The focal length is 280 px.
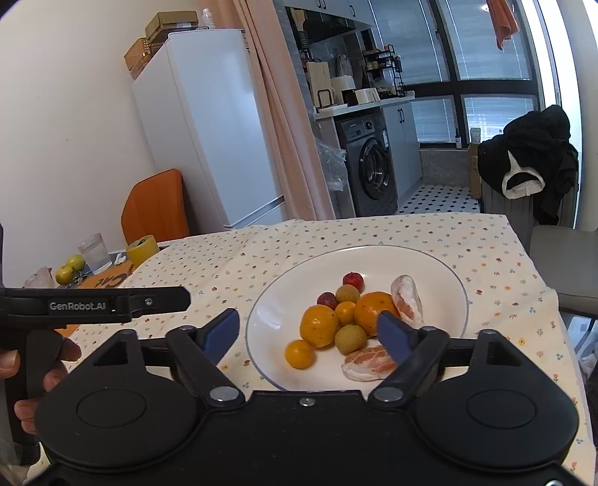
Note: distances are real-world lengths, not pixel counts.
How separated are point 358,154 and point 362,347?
64.23 inches

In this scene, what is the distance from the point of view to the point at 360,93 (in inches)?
68.65

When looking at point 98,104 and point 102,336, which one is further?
point 98,104

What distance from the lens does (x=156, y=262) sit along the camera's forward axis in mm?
548

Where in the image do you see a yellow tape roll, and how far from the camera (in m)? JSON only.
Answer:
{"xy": [141, 249], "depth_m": 0.569}

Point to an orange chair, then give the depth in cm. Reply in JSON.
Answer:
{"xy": [157, 206], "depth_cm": 115.7}

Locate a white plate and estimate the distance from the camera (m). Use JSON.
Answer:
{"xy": [441, 273], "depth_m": 0.256}

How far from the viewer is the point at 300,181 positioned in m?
1.295

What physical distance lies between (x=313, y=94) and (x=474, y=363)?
1721mm

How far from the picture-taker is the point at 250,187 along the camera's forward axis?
3.837 ft

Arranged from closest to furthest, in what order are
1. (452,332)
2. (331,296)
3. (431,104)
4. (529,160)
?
1. (452,332)
2. (331,296)
3. (529,160)
4. (431,104)

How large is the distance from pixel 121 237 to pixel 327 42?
2.404m

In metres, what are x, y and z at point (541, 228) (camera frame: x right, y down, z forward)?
(0.895, -0.072, 0.783)

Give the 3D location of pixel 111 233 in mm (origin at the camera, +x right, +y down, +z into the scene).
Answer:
(-1009, -71, 1178)

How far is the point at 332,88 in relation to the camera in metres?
1.598

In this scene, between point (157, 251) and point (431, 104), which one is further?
point (431, 104)

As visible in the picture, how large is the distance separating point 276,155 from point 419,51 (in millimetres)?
2053

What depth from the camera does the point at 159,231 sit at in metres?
1.181

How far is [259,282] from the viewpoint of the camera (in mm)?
395

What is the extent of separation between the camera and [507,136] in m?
0.801
